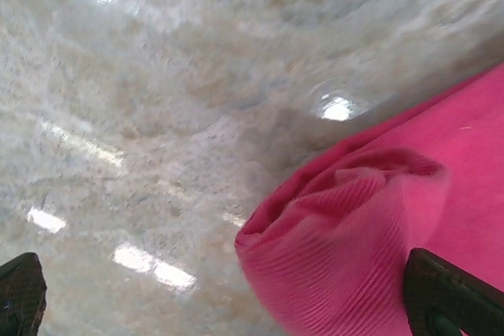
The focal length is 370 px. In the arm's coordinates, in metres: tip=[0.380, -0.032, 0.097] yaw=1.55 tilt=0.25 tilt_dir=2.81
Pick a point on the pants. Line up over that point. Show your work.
Pants: pixel (361, 245)
Spot straight below the gripper: (208, 166)
Offset right in the picture: about 0.038 m
Offset up in the picture: about 0.004 m
Picture right, in the arm's axes = (cos(yaw), sin(yaw)) = (cos(1.55), sin(1.55)) = (0.021, 1.000)
Picture up, in the arm's axes = (-sin(yaw), cos(yaw)) = (-1.000, 0.021)
Move = offset right * picture right + offset up * picture up = 0.038 * (0.021, 1.000) + 0.004 * (-1.000, 0.021) = (-0.003, 0.038) m
Target = tip + move = (0.380, -0.032) + (-0.003, 0.038) = (0.377, 0.006) m
Distance to move = sqrt((-0.003)^2 + 0.038^2) = 0.038 m
Already lined up (within 0.02 m)? 0.038 >= 0.02, so no
